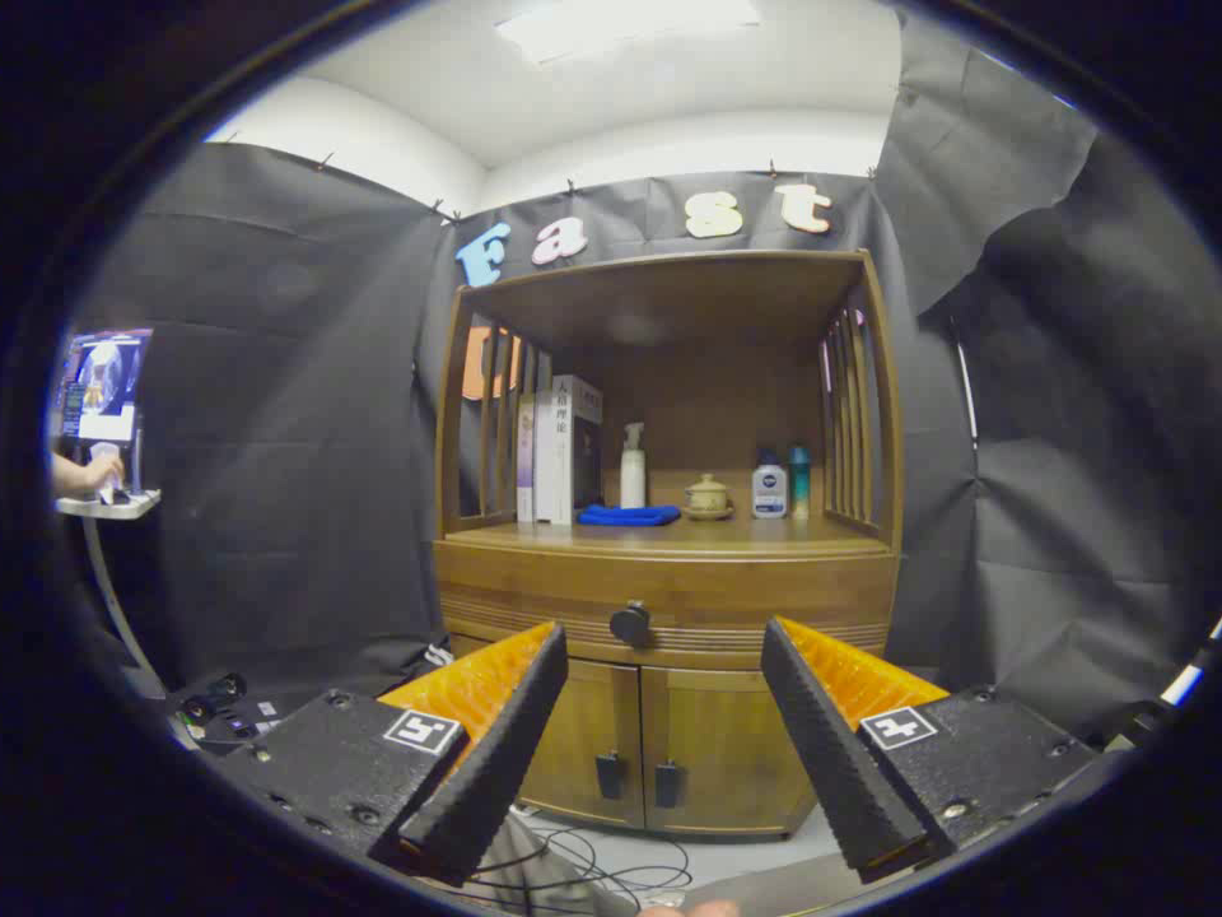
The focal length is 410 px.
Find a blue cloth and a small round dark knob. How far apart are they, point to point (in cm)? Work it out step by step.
Blue cloth: pixel (600, 513), depth ≈ 64.1 cm
Small round dark knob: pixel (629, 622), depth ≈ 36.4 cm
Gap across the image ≈ 10.8 cm
Depth gap = 64.1 - 36.4 = 27.7 cm
Total distance = √(gap across the image² + depth gap²) = √(10.8² + 27.7²) = 29.7 cm
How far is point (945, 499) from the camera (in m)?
0.84
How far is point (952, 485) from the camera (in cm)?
83.1
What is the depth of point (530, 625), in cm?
42.7
